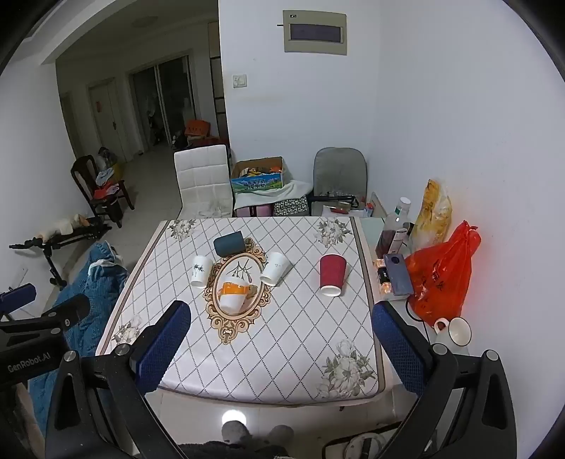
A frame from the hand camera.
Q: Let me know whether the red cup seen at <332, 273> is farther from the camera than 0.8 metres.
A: no
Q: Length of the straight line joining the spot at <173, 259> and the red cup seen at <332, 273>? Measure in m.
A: 0.59 metres
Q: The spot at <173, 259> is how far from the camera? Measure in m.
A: 0.77 metres
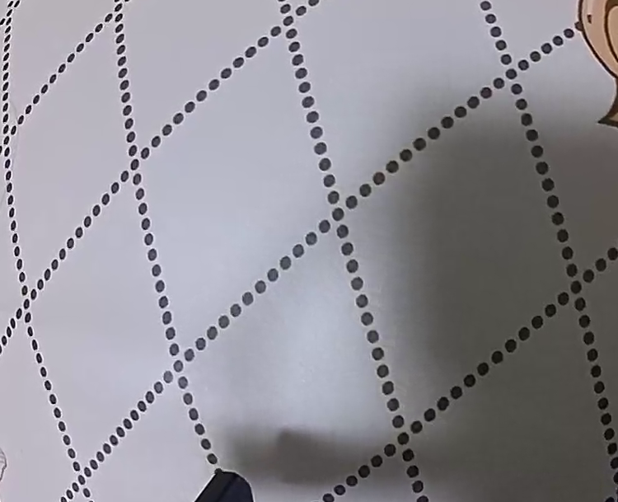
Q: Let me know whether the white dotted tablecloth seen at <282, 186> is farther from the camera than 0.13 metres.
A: yes
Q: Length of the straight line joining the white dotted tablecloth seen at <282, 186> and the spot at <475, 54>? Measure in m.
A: 0.10 metres
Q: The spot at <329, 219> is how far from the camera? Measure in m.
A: 0.20 metres
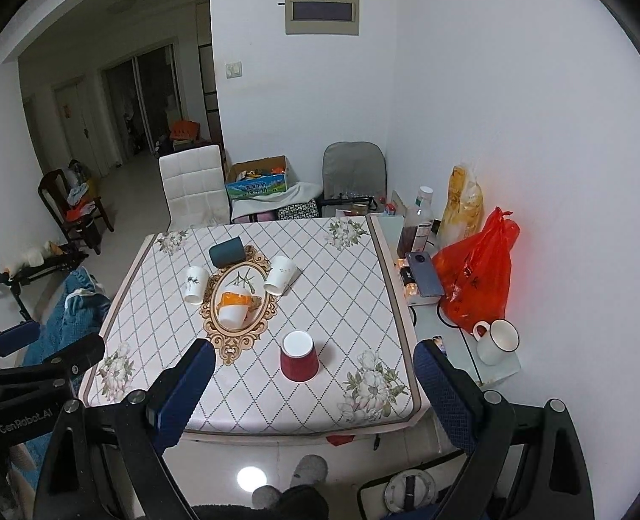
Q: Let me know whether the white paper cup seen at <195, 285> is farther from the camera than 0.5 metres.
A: yes
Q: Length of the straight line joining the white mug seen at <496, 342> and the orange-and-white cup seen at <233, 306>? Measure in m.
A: 0.65 metres
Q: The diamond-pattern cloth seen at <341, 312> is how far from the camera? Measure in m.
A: 0.67 metres
